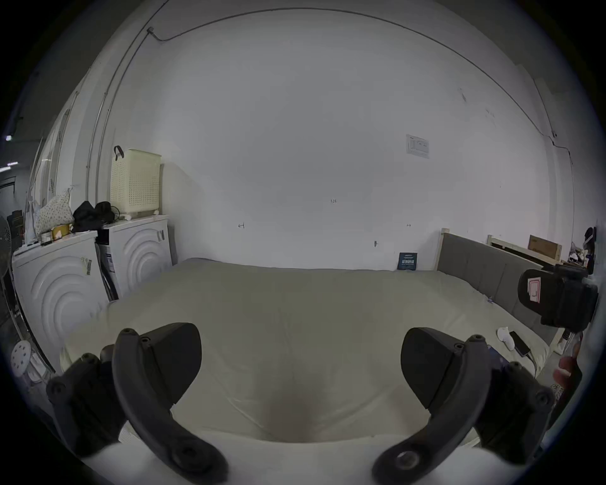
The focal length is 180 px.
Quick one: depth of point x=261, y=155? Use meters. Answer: 1.125m
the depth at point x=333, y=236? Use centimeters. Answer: 125.0cm
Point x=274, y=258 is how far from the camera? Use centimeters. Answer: 128.4cm
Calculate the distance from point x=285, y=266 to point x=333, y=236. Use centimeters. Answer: 40.5cm
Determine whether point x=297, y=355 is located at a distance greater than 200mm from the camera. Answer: Yes
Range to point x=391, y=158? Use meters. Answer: 1.123m
